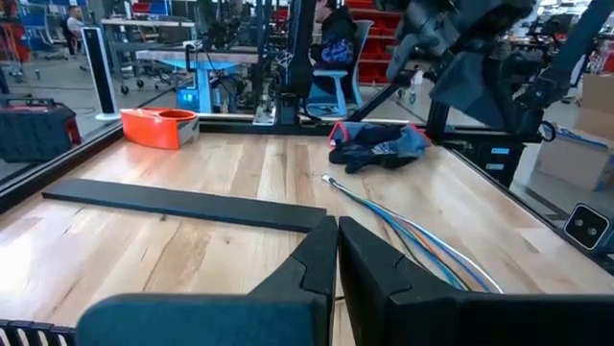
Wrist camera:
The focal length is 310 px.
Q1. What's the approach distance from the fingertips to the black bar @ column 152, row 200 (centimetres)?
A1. 30.2 centimetres.

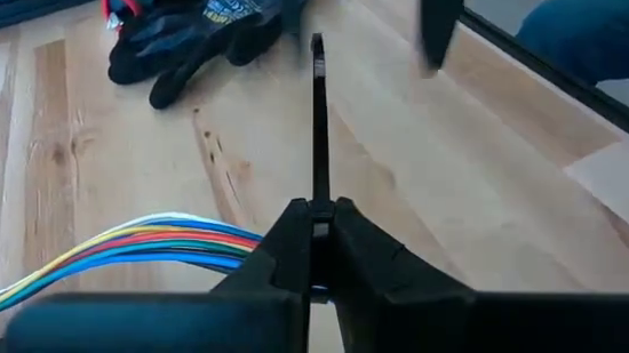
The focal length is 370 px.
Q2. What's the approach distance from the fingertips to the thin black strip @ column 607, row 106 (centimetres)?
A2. 13.0 centimetres.

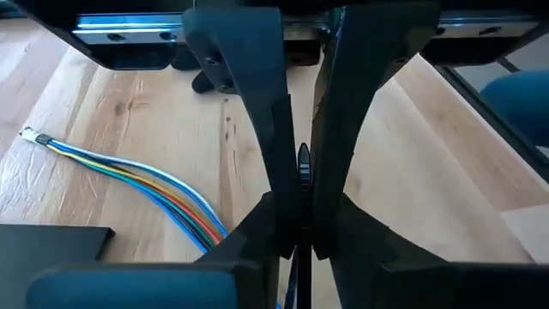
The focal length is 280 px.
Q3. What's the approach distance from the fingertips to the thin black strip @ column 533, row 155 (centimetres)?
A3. 11.1 centimetres.

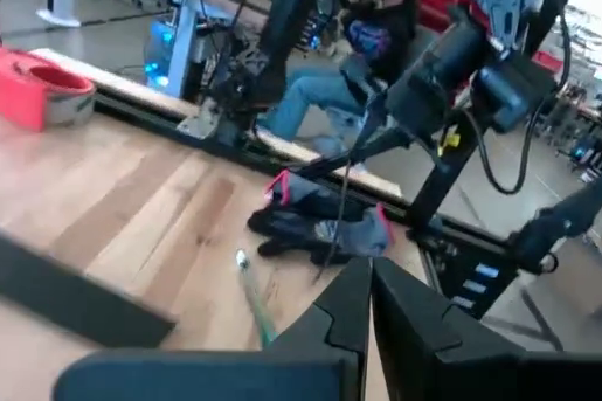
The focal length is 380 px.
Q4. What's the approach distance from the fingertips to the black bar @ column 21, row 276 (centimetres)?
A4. 18.6 centimetres.

